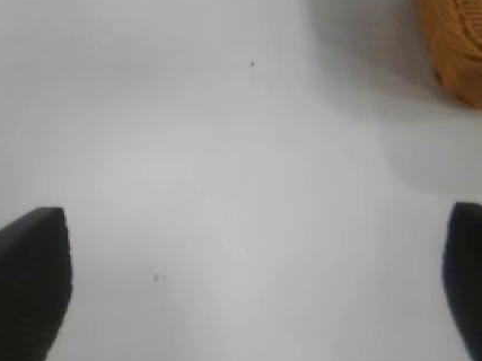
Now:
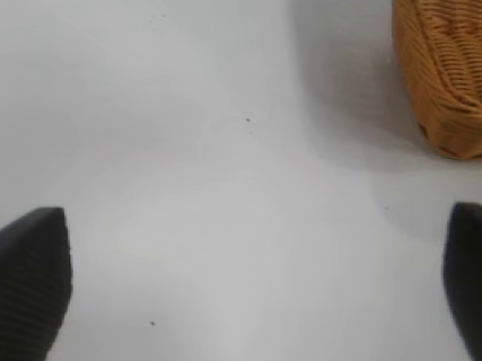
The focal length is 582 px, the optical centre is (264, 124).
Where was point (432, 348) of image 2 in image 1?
[438, 303]
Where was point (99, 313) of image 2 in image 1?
[100, 266]
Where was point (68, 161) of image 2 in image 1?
[63, 106]
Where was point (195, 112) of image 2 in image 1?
[196, 53]
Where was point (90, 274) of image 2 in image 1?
[89, 227]
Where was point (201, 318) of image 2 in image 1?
[203, 272]
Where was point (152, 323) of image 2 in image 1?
[156, 277]
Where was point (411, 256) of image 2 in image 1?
[419, 209]
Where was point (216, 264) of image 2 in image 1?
[218, 217]
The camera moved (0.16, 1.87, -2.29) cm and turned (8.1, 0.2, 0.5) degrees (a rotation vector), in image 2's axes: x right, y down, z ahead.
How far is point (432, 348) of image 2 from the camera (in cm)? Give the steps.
In image 1: (438, 303)
Lens distortion: small
Without the rotation = (438, 303) rotated by (-8.1, -0.2, -0.5) degrees = (447, 396)
Disparity in y = 396 - 348 = 48 px
Pixels from centre = 396 - 124 = 272 px
Depth = (focal length × move down - pixels from centre × move ahead) / disparity = (582 × 1.87 - 272 × (-2.29)) / 48 = (1088.34 - (-622.88)) / 48 = 1711.22 / 48 = 35.7 cm
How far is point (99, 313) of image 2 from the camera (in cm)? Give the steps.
In image 1: (100, 266)
Lens distortion: small
Without the rotation = (100, 266) rotated by (-8.1, -0.2, -0.5) degrees = (92, 359)
Disparity in y = 359 - 313 = 46 px
Pixels from centre = 359 - 124 = 235 px
Depth = (focal length × move down - pixels from centre × move ahead) / disparity = (582 × 1.87 - 235 × (-2.29)) / 46 = (1088.34 - (-538.15)) / 46 = 1626.49 / 46 = 35.4 cm
